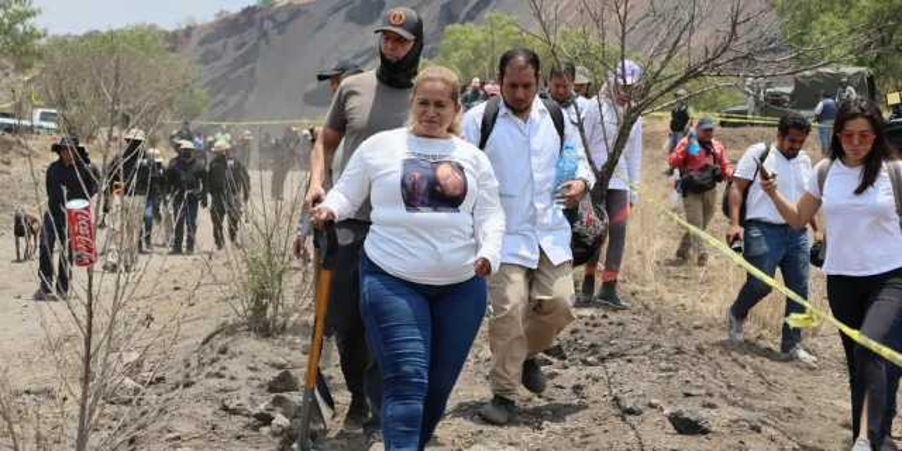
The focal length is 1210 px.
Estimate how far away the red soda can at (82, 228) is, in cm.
648.8
